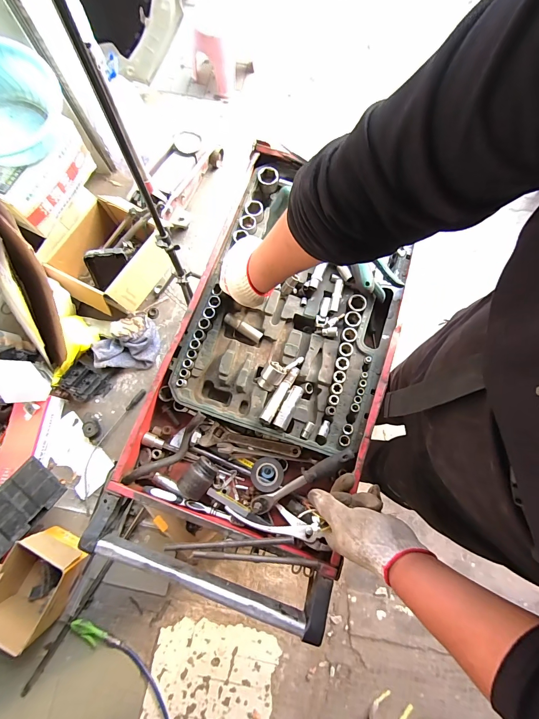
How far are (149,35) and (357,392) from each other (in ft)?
6.522

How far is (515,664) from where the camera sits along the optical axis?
273mm

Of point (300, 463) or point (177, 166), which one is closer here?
point (300, 463)

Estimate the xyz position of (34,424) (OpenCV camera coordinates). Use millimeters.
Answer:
(-922, 253, 1243)

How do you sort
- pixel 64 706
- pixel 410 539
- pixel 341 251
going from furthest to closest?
pixel 64 706 > pixel 410 539 > pixel 341 251

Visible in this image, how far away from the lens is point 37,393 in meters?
1.176

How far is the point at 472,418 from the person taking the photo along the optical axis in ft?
0.921

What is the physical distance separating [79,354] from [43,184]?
603 mm

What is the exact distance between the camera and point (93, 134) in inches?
52.15

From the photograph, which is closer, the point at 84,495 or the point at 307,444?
the point at 307,444

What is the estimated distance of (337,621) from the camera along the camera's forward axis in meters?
1.121

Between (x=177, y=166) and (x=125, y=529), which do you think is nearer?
(x=125, y=529)

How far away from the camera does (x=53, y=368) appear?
128.8 cm

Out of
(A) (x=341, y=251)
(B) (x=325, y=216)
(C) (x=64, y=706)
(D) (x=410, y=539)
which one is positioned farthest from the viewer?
(C) (x=64, y=706)

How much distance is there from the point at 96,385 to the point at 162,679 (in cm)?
105.6

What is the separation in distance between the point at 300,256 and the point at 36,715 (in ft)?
5.479

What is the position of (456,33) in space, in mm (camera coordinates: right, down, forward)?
(119, -207, 201)

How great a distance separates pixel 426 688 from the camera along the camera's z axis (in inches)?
43.68

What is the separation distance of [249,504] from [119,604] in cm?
99.6

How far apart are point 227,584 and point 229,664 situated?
3.119 feet

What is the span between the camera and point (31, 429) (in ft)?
4.048

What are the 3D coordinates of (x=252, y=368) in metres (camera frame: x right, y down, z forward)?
(-0.032, 0.017, 0.586)

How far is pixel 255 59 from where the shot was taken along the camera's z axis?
1743 millimetres
